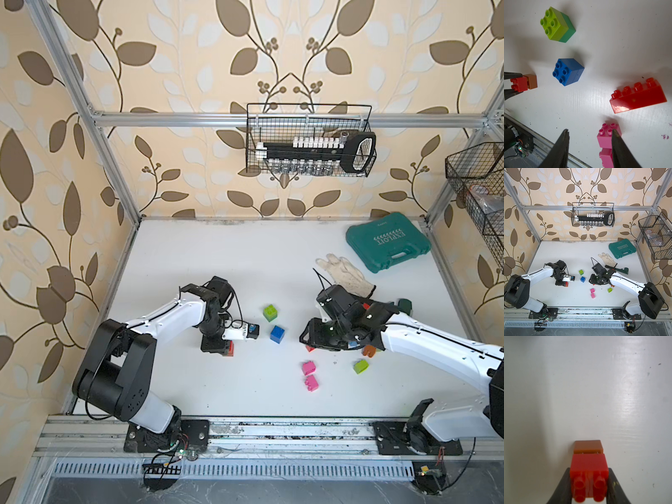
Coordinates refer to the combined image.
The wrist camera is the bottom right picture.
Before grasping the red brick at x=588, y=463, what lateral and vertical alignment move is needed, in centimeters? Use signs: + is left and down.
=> +0.0, -2.1
